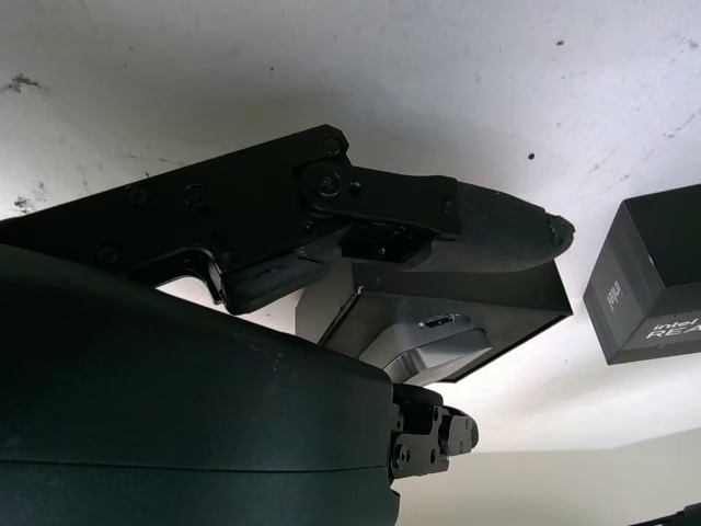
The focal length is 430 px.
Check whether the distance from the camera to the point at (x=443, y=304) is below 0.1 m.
No
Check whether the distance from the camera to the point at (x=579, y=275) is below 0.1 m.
No
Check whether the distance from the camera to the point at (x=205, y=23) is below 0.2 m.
Yes
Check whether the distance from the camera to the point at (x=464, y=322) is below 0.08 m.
No
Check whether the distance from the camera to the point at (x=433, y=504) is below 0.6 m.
No
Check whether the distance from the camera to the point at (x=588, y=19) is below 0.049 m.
No
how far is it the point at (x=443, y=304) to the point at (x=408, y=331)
distance from the point at (x=443, y=304) to the point at (x=408, y=331) is roughly 0.017 m
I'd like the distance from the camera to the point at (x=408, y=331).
The depth at the point at (x=408, y=331) is 0.153 m.
